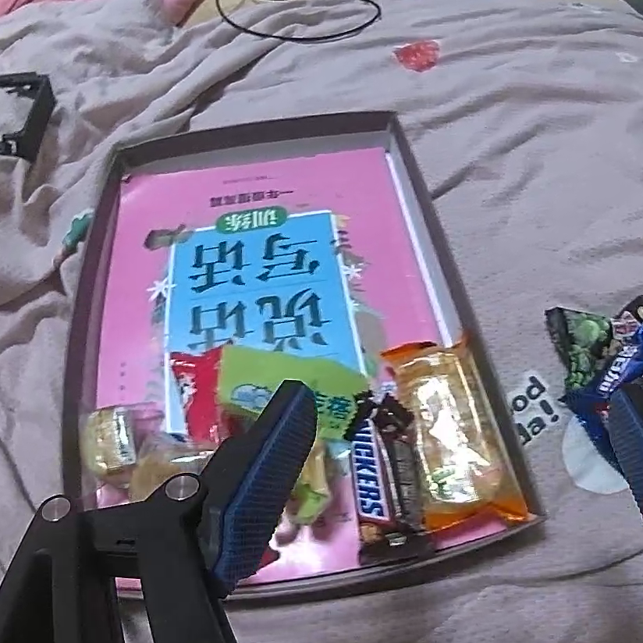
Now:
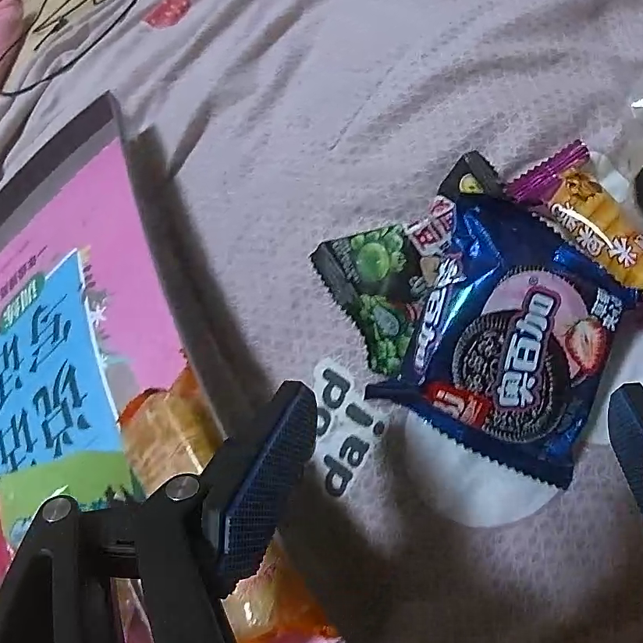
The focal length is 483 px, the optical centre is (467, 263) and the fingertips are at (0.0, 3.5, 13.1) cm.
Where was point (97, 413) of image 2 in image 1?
[337, 338]
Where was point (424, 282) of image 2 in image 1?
[609, 351]
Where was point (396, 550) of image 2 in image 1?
[545, 488]
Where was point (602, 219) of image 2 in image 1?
out of view
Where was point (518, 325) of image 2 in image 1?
out of view
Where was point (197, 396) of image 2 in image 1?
[472, 361]
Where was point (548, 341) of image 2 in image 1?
out of view
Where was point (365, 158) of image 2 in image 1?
[577, 267]
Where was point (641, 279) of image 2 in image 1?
out of view
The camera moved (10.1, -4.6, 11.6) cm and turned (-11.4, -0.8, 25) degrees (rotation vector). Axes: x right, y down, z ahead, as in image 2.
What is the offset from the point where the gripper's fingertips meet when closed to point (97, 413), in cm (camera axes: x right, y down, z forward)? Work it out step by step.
Match in image 1: (337, 338)
Lens distortion: too large to triangulate
Estimated depth ≈ 15.4 cm
Right of the camera ≈ -15.9 cm
Down from the camera ≈ 6.4 cm
From the fingertips = (right, down, depth) − fingertips = (-15.9, 6.4, 15.4) − (0.0, 3.5, 13.1) = (-15.9, 2.9, 2.3) cm
If I closed now, would that point be between the fingertips? no
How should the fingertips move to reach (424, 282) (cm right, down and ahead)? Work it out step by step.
Match in image 1: (609, 351)
Lens distortion: small
Without the rotation = (609, 351) rotated by (11.4, 0.8, -25) degrees = (619, 188)
Shift in x = 619 − 424 = 195 px
Pixels from centre = 619 − 467 = 152 px
Depth = (focal length × move right − pixels from centre × move ahead) ÷ shift = (483 × 10.1 − 152 × 11.6) ÷ 195 = (4878.3 − 1763.2) ÷ 195 = 3115.1 ÷ 195 = 16.0 cm
Right of the camera = (x − centre x) × depth ÷ focal length = (424 − 467) × 16.0 ÷ 483 = -1.4 cm
Down from the camera = (y − centre y) × depth ÷ focal length = (282 − 263) × 16.0 ÷ 483 = 0.6 cm
From the fingertips = (right, down, depth) − fingertips = (-1.4, 0.6, 16.0) − (0.0, 3.5, 13.1) = (-1.4, -2.9, 2.9) cm
If I closed now, would that point be between the fingertips? no
